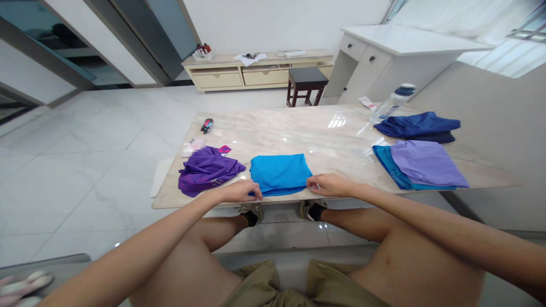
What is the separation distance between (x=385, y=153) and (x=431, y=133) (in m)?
0.317

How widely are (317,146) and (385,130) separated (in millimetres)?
376

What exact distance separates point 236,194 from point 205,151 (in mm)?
351

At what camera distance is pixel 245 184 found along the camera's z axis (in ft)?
1.323

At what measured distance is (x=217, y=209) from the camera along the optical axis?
0.868m

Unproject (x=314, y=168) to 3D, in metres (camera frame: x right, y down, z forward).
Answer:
(0.176, 0.079, 0.537)

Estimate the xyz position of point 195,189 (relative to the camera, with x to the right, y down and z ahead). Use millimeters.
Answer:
(-268, 167, 471)

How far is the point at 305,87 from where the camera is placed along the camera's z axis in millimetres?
1124

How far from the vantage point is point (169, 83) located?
2.339 metres

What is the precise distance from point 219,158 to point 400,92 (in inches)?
32.34

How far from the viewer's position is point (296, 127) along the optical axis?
2.326ft

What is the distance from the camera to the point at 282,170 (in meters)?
0.502

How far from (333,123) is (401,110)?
1.548 feet

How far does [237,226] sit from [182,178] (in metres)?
0.324

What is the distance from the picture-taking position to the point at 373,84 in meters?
0.877

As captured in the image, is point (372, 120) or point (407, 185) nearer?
point (407, 185)

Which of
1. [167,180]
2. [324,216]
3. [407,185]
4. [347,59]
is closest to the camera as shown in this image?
[407,185]

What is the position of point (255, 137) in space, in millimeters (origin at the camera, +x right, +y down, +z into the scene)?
(-78, -110, 678)

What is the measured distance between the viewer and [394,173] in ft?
1.636

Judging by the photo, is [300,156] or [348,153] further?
[348,153]

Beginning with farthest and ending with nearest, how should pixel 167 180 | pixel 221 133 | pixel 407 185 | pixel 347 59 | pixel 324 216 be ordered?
pixel 347 59, pixel 221 133, pixel 324 216, pixel 167 180, pixel 407 185

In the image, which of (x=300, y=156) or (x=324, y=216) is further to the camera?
(x=324, y=216)

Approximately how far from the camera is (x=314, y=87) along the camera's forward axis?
1127mm
